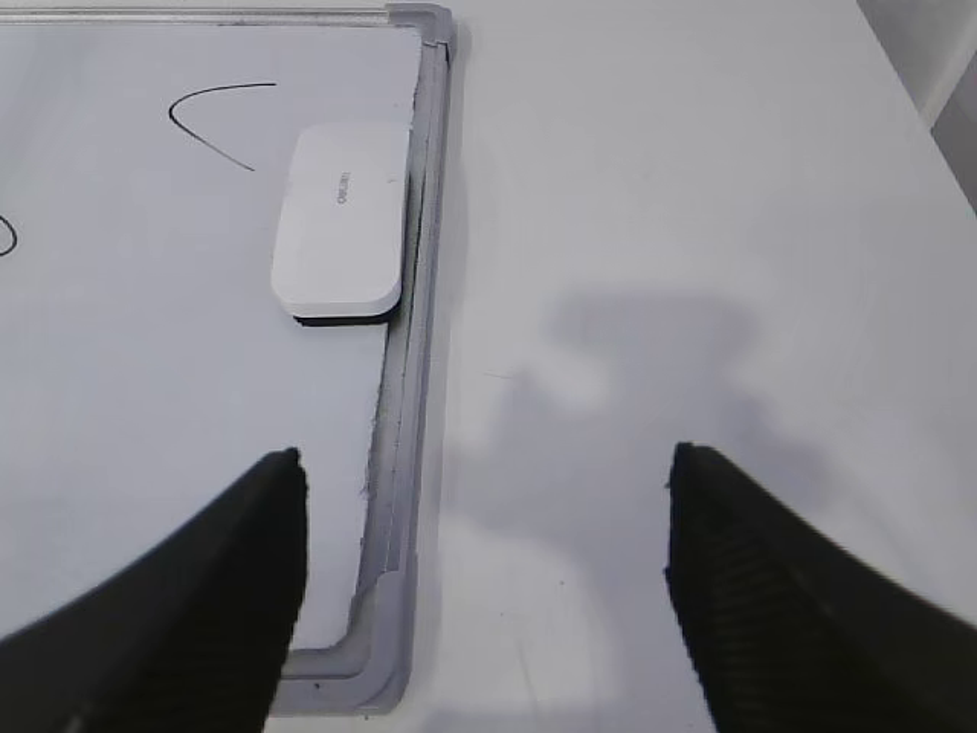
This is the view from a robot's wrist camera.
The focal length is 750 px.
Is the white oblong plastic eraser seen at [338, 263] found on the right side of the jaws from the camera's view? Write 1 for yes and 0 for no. 0
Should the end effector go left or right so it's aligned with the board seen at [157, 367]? left
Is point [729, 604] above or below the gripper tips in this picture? below
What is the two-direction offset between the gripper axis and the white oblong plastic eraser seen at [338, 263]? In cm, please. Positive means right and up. [-7, -4]
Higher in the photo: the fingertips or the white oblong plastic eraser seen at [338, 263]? the white oblong plastic eraser seen at [338, 263]
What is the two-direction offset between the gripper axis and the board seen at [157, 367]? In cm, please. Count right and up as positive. [-15, -9]
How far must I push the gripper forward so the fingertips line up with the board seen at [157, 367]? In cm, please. 22
